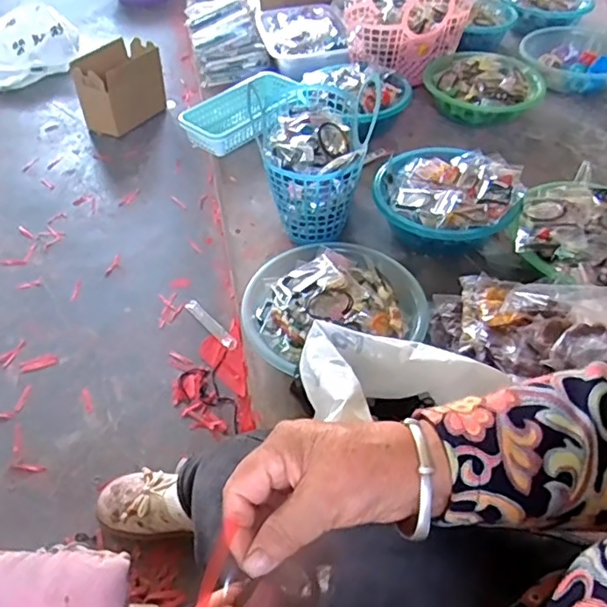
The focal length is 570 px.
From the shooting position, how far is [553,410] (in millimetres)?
330

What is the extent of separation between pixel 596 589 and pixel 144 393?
2.696 ft

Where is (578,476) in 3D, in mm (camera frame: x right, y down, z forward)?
(150, 95, 322)

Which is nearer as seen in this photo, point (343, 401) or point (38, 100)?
point (343, 401)

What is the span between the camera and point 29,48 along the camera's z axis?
174.3 centimetres

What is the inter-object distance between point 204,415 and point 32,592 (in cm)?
45.8

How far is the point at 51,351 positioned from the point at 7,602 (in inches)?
23.47

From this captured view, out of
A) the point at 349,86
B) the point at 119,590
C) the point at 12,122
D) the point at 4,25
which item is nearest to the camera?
the point at 119,590

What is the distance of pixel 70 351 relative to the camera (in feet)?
3.355

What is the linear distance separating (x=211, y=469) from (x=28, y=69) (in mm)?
1740

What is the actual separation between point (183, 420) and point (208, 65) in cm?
88.4

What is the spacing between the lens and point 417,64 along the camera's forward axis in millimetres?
1252

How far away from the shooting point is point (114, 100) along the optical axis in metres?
1.466

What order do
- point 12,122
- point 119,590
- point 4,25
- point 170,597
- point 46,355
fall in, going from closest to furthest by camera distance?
point 119,590 < point 170,597 < point 46,355 < point 12,122 < point 4,25

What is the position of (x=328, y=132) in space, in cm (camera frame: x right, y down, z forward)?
(4.0, -27.1, 89.3)

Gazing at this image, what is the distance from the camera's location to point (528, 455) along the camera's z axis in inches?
12.53

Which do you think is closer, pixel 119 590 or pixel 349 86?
pixel 119 590

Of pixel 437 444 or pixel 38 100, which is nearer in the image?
pixel 437 444

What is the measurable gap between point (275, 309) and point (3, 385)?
21.44 inches

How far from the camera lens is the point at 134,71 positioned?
1468mm

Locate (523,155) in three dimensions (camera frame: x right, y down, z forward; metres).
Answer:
(0.438, -0.296, 1.145)

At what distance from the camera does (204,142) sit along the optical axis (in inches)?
44.56

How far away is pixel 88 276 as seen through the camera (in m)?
1.158
